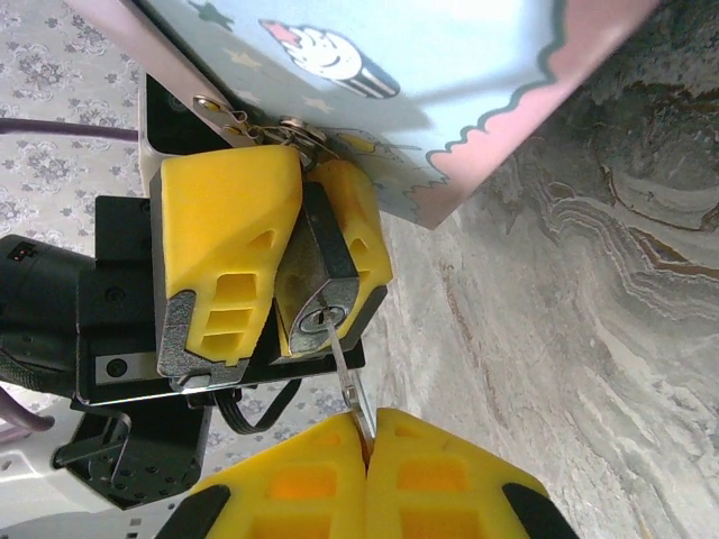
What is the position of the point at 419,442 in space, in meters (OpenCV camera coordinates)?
(0.010, 0.030, 0.076)

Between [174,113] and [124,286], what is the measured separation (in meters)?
0.068

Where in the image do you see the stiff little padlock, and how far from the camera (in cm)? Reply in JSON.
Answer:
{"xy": [318, 294], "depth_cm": 9.8}

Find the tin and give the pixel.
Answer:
[427, 67]

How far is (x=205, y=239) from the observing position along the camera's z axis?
9.3cm

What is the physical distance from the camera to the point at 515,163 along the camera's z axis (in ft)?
0.654

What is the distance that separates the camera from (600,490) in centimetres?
13.8

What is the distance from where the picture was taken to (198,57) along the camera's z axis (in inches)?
3.37

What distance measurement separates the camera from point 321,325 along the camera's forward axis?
0.112m

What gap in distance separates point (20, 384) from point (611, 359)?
0.835 feet

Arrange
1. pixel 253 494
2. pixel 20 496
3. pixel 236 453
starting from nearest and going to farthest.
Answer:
1. pixel 253 494
2. pixel 20 496
3. pixel 236 453

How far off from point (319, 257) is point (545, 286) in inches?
4.46

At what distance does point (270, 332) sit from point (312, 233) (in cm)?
6.2

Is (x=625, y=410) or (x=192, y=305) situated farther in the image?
(x=625, y=410)

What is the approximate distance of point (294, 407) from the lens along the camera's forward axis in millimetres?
695

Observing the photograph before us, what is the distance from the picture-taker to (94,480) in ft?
0.798

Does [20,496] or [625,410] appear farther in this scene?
[20,496]

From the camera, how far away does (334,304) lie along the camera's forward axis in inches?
4.08

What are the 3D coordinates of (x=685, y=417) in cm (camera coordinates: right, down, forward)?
(8.2, 3.7, 10.9)
